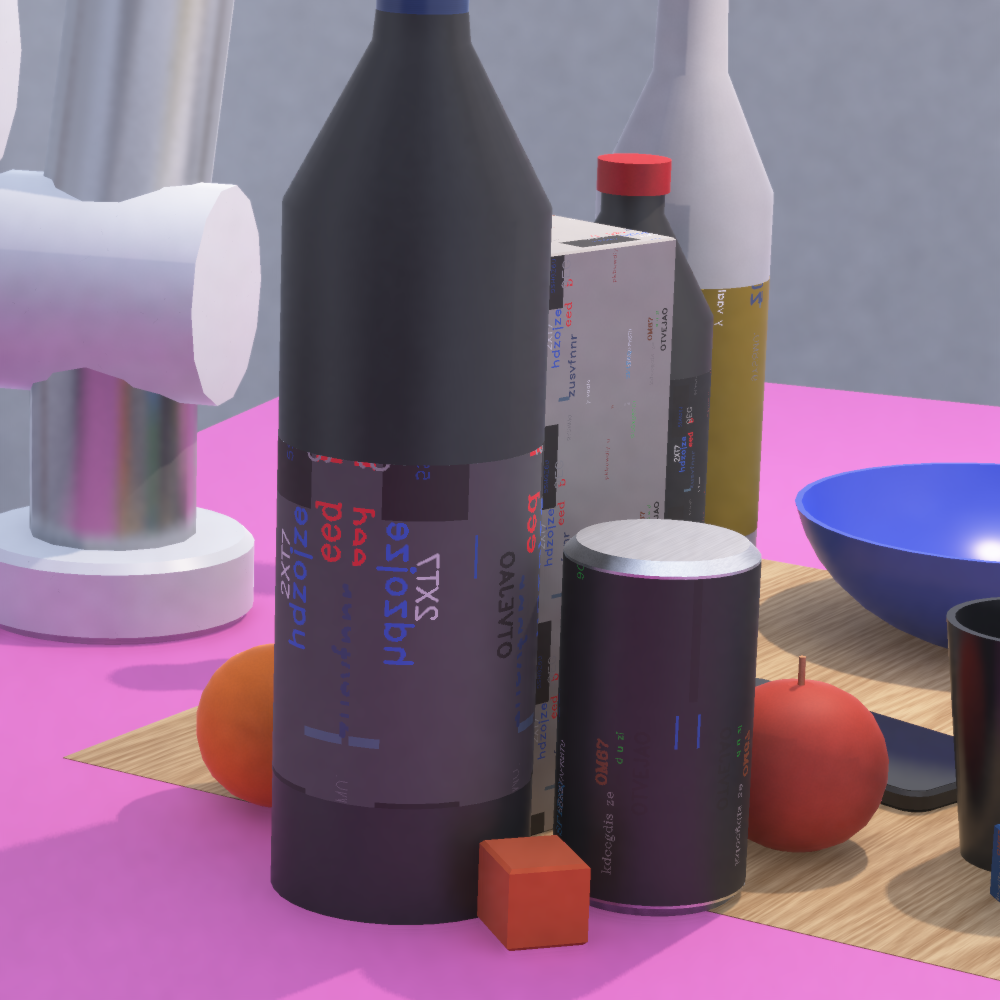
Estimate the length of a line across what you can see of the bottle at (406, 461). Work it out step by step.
Physical size ~ 8.7 cm
Edges: (277, 459), (543, 464)
Size in the image = sqrt((543 - 277)**2 + (464 - 459)**2) = 266 px
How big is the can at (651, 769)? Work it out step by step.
Physical size ~ 13.4 cm
Edges: (645, 915), (664, 519)
Size in the image = sqrt((664 - 645)**2 + (915 - 519)**2) = 396 px
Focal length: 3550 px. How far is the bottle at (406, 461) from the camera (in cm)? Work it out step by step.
Depth = focal length * physical size / size in the image = 3550 * 8.7 / 266 = 116.1 cm
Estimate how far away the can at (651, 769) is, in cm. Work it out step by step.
Depth = focal length * physical size / size in the image = 3550 * 13.4 / 396 = 120.1 cm
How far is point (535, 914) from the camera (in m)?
1.15
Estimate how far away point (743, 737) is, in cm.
118.2
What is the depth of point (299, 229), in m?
1.14
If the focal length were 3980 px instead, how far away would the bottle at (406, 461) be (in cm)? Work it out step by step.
Depth = focal length * physical size / size in the image = 3980 * 8.7 / 266 = 130.2 cm
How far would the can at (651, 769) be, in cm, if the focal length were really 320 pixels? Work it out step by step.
Depth = focal length * physical size / size in the image = 320 * 13.4 / 396 = 10.8 cm
